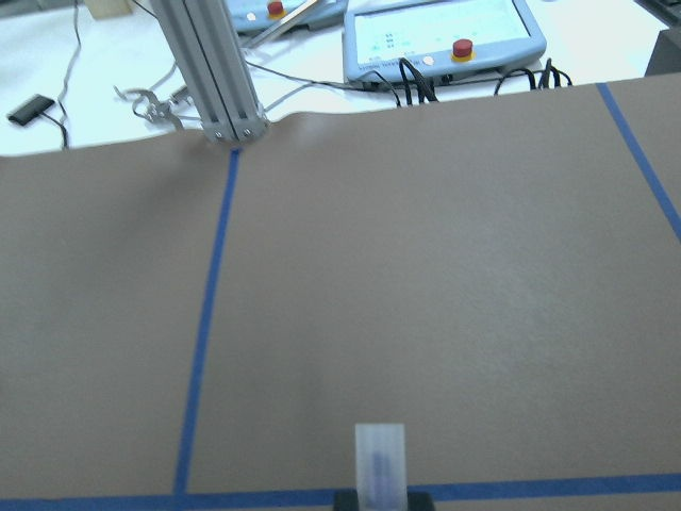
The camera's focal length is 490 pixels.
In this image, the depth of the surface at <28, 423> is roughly 40.4 cm.
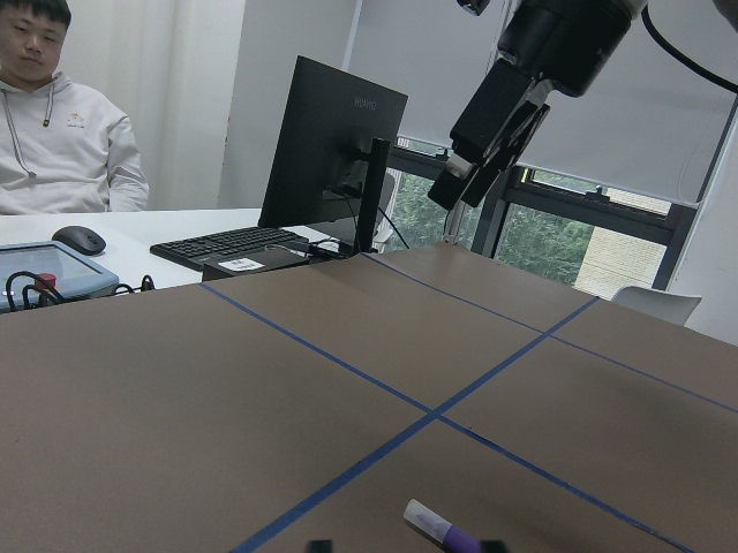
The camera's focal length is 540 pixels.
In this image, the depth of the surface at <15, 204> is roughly 155.1 cm.
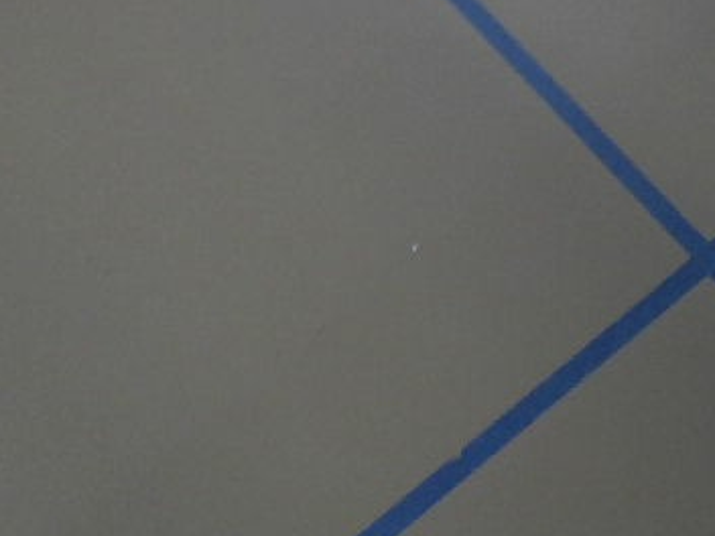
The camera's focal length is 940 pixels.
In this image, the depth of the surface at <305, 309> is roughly 40.7 cm.
